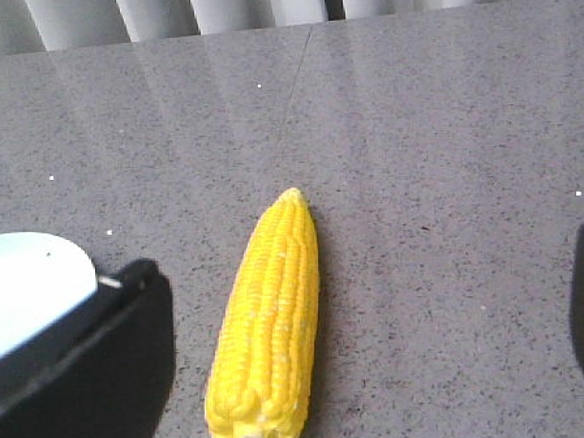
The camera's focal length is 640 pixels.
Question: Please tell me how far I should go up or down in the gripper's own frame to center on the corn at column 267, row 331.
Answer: Down by 134 millimetres.

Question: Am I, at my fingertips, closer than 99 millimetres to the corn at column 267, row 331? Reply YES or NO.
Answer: NO.

